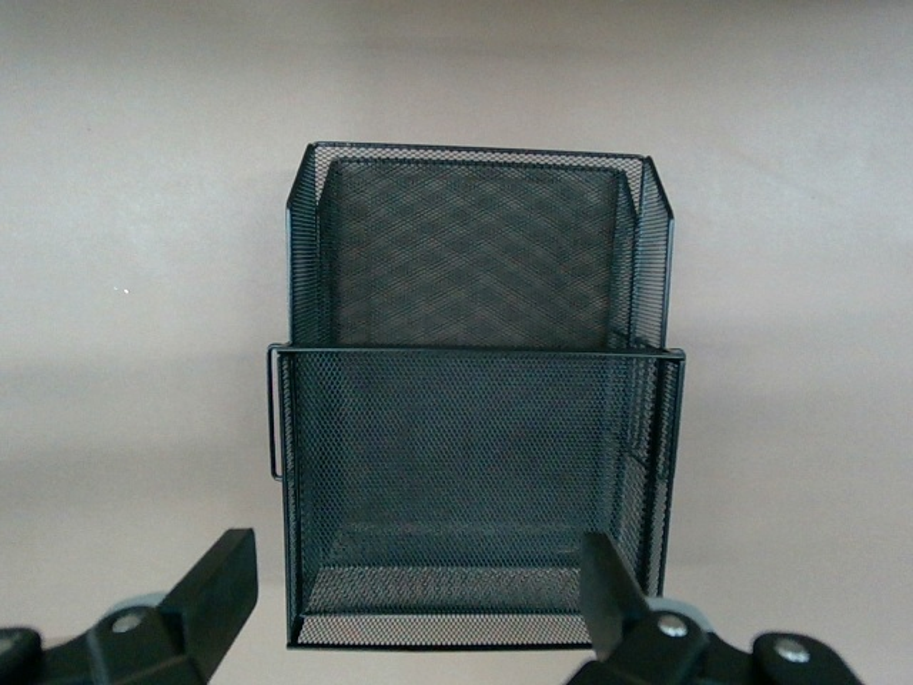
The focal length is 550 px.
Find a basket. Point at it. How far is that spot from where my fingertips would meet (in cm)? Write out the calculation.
Where the fingertips would meet: pixel (423, 545), depth ≈ 16.4 cm
Basket: pixel (448, 470), depth ≈ 48.5 cm
Ahead = object depth - fingertip depth = 48.5 - 16.4 = 32.1 cm
Right of the fingertips ≈ 0.1 cm
Down from the fingertips ≈ 5.0 cm
Straight-line distance = √(ahead² + right² + down²) = √(32.1² + 0.1² + 5.0²) = 32.5 cm
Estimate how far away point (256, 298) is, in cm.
47.1
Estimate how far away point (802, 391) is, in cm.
50.0
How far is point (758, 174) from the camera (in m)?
0.469
